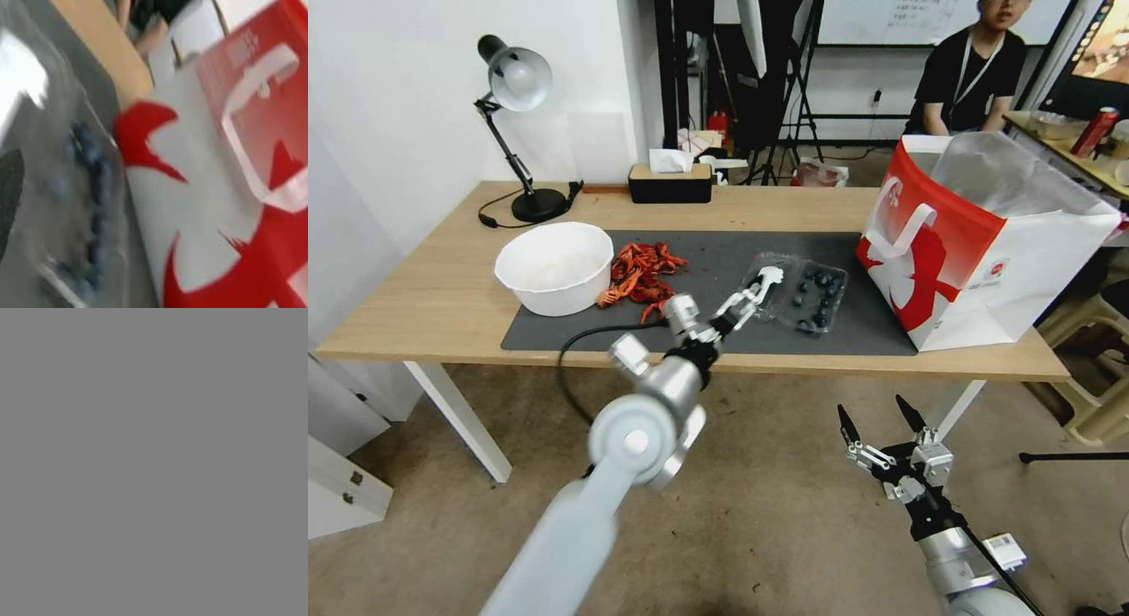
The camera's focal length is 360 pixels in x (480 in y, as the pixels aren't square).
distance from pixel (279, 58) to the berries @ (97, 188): 24.5 cm
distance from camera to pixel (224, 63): 49.6 cm
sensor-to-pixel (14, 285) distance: 24.3 cm
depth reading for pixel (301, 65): 43.1 cm
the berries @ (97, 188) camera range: 40.4 cm
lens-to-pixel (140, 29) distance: 211.1 cm
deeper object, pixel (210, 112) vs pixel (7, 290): pixel (210, 112)
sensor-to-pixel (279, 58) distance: 42.8 cm
